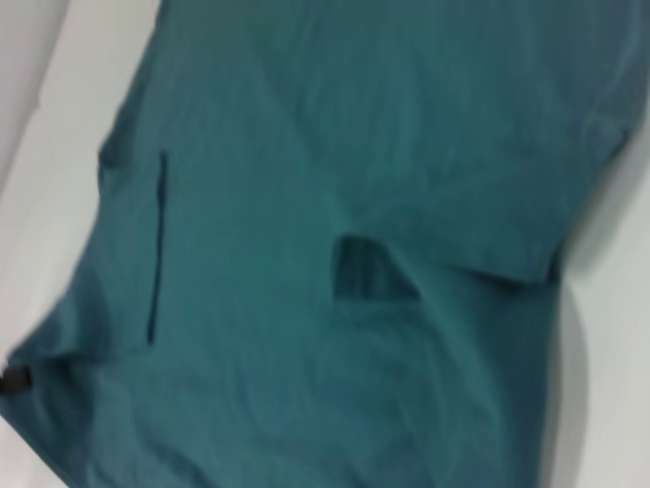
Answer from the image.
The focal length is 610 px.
Prompt: depth from camera for the shirt at column 335, row 154
[centimetres] Round it. Answer in a sentence.
Response: The shirt at column 335, row 154 sits 42 cm from the camera.

Prompt: For my depth test, please say which of the spot at column 125, row 88 and the spot at column 597, row 246 is the farther object. Answer in a sentence.
Response: Ranking the spot at column 125, row 88 and the spot at column 597, row 246 by depth, the farther comes out as the spot at column 125, row 88.

Prompt: The spot at column 237, row 122 — depth? [centimetres] Round it. Answer in a sentence.
Response: The distance from the camera to the spot at column 237, row 122 is 51 cm.

Prompt: Estimate the camera's range to the spot at column 573, row 246. [centimetres] Round it. Answer in a sentence.
Response: The spot at column 573, row 246 lies at roughly 29 cm from the camera.

